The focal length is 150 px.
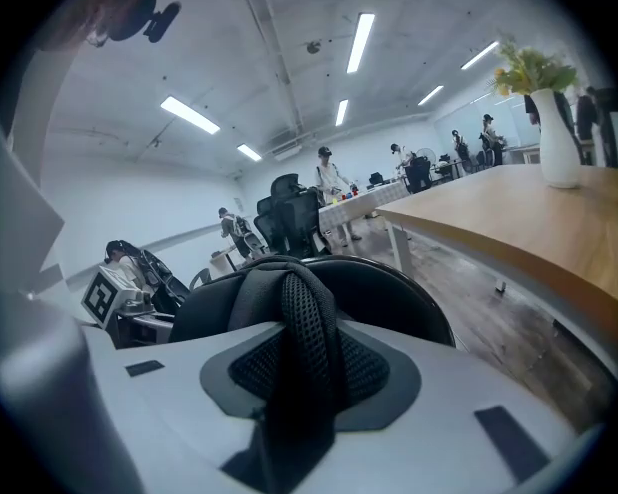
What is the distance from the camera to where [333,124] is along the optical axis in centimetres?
445.1

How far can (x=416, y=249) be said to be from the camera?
157.1 cm

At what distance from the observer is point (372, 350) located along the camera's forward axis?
67 mm

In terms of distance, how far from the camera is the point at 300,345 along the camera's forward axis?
0.077 metres

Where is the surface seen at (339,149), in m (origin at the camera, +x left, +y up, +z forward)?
(-1.145, 3.670, 5.042)

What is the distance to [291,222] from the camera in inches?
45.93

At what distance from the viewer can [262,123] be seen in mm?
3397

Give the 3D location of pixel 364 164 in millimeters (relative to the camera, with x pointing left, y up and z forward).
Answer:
(-2114, 3147, 5144)

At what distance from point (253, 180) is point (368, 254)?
5.359m

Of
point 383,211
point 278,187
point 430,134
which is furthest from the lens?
point 430,134

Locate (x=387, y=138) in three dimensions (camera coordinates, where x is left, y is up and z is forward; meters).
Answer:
(-3.043, 4.211, 4.719)

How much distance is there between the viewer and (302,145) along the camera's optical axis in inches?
186.94

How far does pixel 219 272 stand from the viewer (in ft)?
11.146

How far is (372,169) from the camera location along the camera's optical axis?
5.172 meters

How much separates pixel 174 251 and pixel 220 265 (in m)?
1.251

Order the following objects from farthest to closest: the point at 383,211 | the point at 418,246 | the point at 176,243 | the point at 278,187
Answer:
the point at 176,243, the point at 418,246, the point at 278,187, the point at 383,211

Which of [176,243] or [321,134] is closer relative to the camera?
[176,243]

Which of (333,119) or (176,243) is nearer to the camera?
(176,243)

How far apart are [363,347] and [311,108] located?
564.5 centimetres

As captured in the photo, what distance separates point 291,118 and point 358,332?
5296mm

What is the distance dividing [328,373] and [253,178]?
6.454 metres

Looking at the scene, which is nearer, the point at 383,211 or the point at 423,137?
the point at 383,211

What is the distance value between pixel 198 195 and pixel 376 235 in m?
4.364
